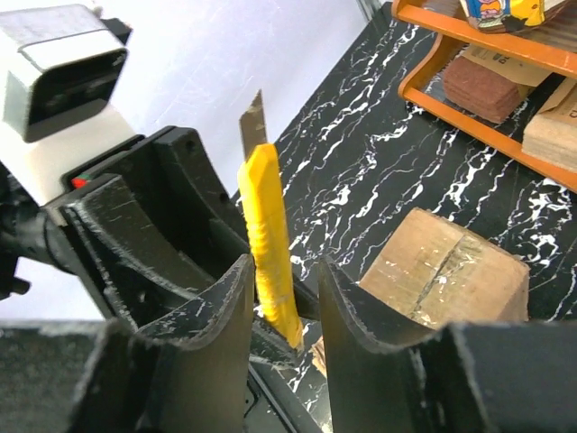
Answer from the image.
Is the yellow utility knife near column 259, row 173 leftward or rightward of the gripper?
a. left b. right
a
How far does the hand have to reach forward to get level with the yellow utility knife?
0.018m.
